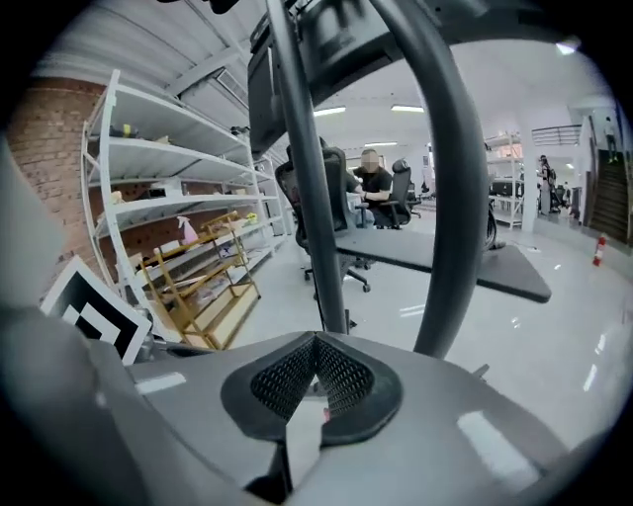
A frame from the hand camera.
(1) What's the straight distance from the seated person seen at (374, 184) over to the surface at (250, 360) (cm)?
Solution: approx 178.9 cm
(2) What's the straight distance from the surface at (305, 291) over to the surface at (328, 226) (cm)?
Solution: approx 109.9 cm
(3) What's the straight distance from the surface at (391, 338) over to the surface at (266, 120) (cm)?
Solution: approx 107.3 cm
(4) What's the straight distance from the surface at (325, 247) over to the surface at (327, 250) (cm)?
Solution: approx 0.6 cm
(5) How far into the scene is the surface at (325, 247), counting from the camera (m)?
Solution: It's roughly 0.250 m from the lens.
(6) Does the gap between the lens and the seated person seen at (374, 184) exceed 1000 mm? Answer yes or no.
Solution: Yes
